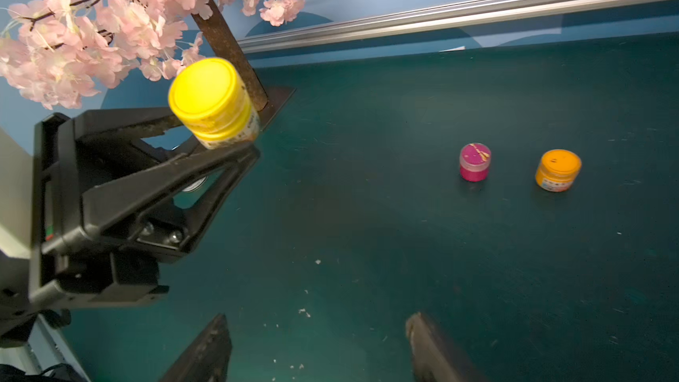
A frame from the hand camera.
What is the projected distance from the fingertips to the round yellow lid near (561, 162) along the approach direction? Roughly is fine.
In the gripper's forward direction, the gap from the tips to the round yellow lid near (561, 162) measures 9 in.
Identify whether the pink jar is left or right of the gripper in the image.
For alignment with the pink jar, the direction of travel is right.
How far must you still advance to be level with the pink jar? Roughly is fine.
The along-axis distance from the fingertips to the pink jar works out to 10 in.
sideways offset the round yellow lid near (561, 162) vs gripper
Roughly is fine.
Lining my fingers up with the round yellow lid near (561, 162) takes a sideways move of 11 in right.
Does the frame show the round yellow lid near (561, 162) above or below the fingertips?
In the frame, the round yellow lid near (561, 162) is above the fingertips.
